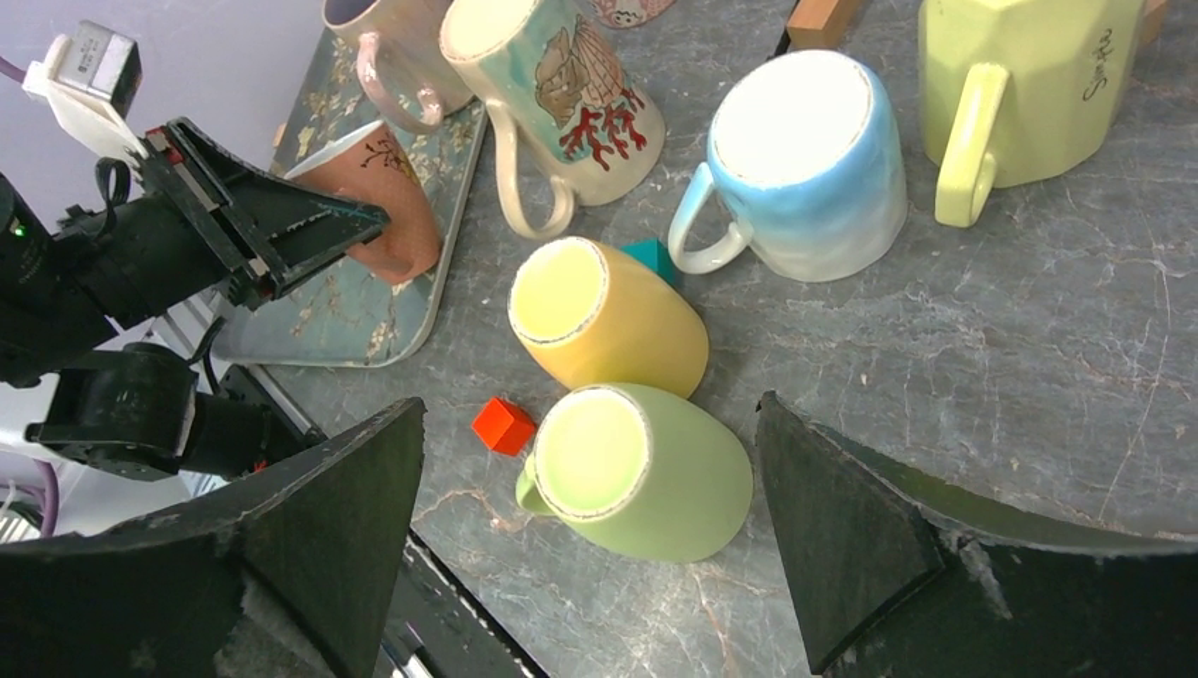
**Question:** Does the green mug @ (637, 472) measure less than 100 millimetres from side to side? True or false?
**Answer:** True.

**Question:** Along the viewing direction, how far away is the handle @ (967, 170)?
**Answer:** Approx. 259 millimetres.

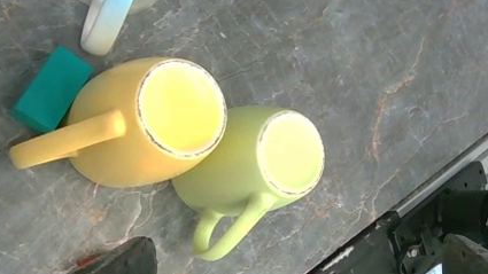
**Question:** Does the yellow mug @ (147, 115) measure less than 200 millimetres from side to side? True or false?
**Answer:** True.

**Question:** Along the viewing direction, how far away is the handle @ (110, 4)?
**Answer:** Approx. 296 millimetres.

